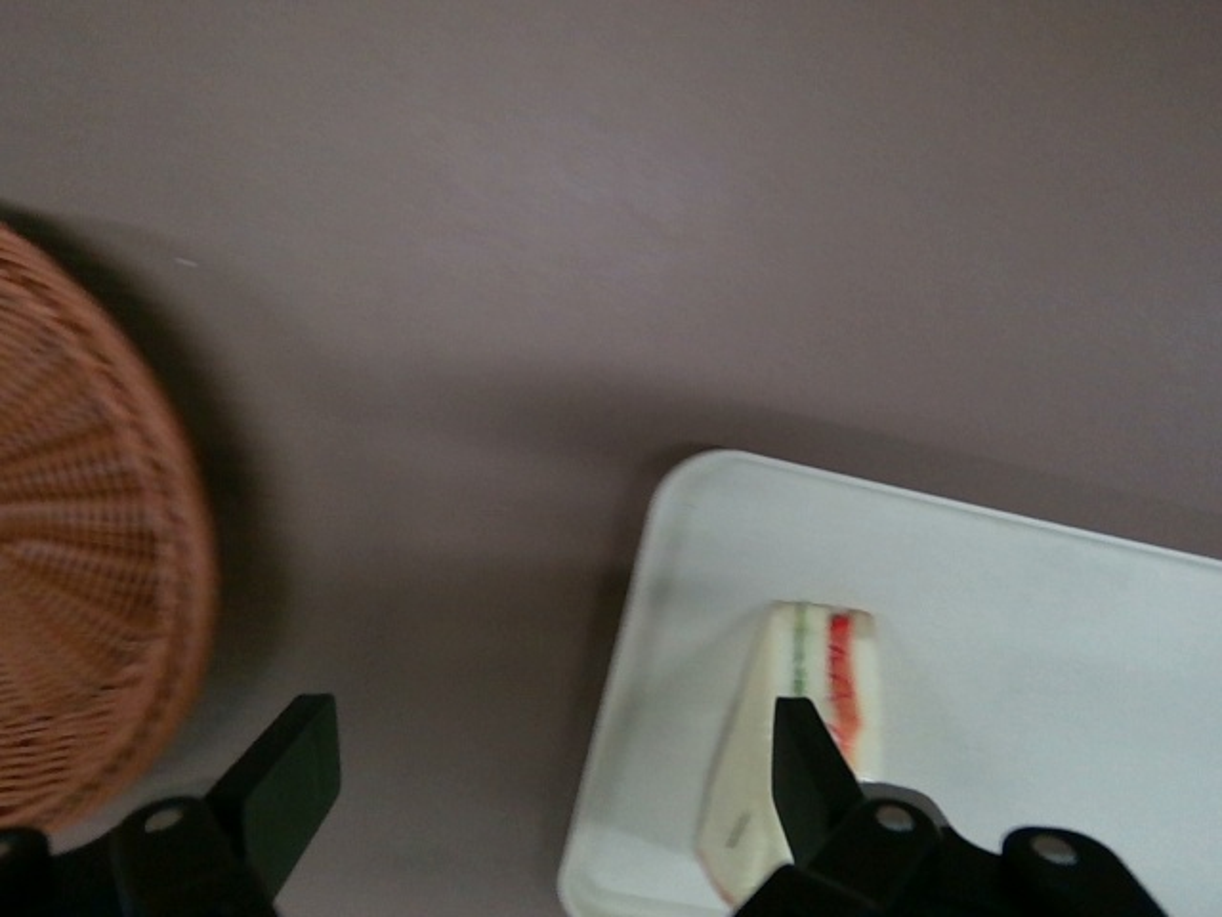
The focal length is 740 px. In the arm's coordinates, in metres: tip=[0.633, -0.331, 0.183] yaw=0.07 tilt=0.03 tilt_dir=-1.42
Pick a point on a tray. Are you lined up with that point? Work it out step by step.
Tray: pixel (1032, 631)
Going straight down, the gripper lands at: (586, 504)
Offset right in the image: about 0.214 m
Offset up in the image: about -0.065 m
Image right, in the arm's axes = (cos(yaw), sin(yaw)) = (cos(0.07), sin(0.07)) = (0.998, 0.070)
Image up, in the arm's axes = (-sin(yaw), cos(yaw)) = (-0.070, 0.998)
Move = offset right * image right + offset up * image up = 0.214 * (0.998, 0.070) + (-0.065) * (-0.070, 0.998) = (0.218, -0.050) m
New position = tip + move = (0.633, -0.331) + (0.218, -0.050) = (0.851, -0.381) m
Distance to move = sqrt(0.218^2 + (-0.050)^2) = 0.224 m
Lined up (within 0.02 m)? 0.224 >= 0.02, so no
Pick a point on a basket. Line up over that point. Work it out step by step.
Basket: pixel (84, 554)
Going straight down, the gripper lands at: (586, 504)
Offset right in the image: about -0.225 m
Offset up in the image: about -0.018 m
Image right, in the arm's axes = (cos(yaw), sin(yaw)) = (cos(0.07), sin(0.07)) = (0.998, 0.070)
Image up, in the arm's axes = (-sin(yaw), cos(yaw)) = (-0.070, 0.998)
Move = offset right * image right + offset up * image up = -0.225 * (0.998, 0.070) + (-0.018) * (-0.070, 0.998) = (-0.223, -0.034) m
New position = tip + move = (0.633, -0.331) + (-0.223, -0.034) = (0.410, -0.365) m
Distance to move = sqrt((-0.223)^2 + (-0.034)^2) = 0.226 m
Already lined up (within 0.02 m)? 0.226 >= 0.02, so no
